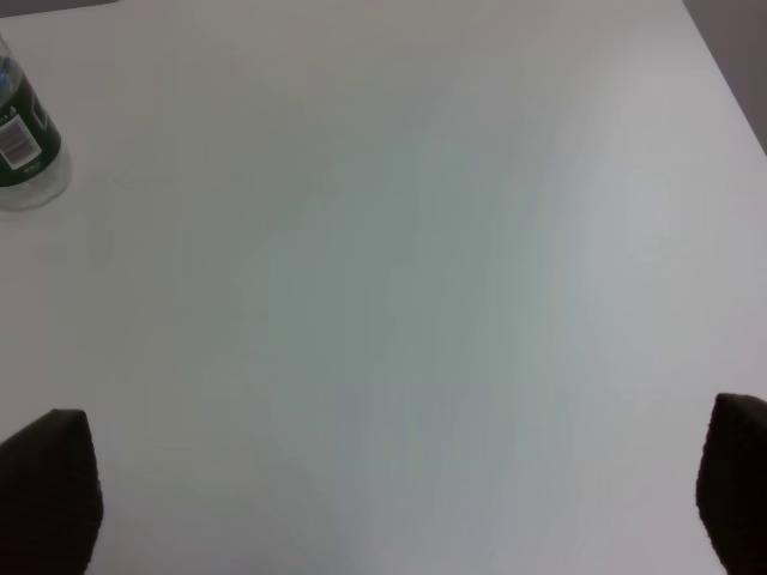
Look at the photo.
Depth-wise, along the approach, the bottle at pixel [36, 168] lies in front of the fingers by 0.36 m.
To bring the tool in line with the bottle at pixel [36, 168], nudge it left.
